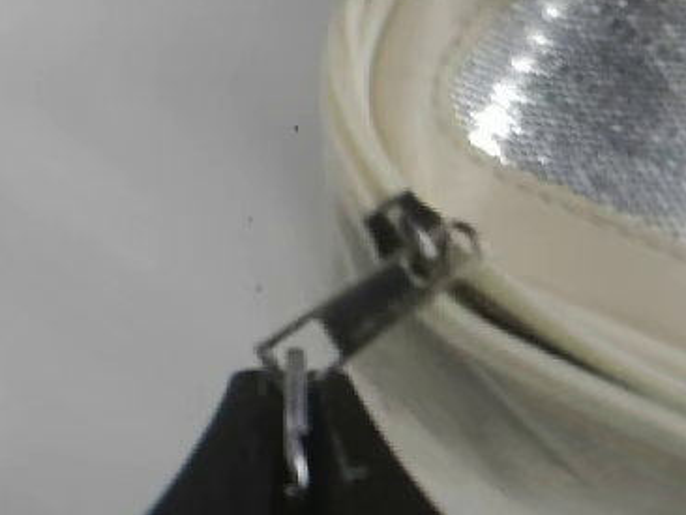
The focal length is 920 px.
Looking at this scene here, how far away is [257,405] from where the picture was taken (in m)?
0.106

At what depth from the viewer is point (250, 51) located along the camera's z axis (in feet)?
0.913

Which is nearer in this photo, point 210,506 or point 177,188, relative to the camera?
point 210,506

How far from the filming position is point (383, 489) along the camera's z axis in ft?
0.295

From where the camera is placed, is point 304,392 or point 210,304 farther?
point 210,304

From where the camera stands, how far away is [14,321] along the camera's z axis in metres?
0.252

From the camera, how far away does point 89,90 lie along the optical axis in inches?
10.92

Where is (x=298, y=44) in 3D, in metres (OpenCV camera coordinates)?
(-0.013, -0.065, 0.278)

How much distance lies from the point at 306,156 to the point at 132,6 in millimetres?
80

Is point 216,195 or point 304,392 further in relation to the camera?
point 216,195

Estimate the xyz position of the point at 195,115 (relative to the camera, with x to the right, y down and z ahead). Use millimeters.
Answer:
(-44, -43, 272)

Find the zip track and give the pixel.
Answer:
[550, 328]

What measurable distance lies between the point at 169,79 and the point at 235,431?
196mm

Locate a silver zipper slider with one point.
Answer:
[418, 244]

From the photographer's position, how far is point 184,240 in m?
0.258

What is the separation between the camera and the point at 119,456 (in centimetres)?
23.8

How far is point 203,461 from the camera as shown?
9.3 centimetres

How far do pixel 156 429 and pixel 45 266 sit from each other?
0.058 metres

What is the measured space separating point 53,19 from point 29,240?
77mm
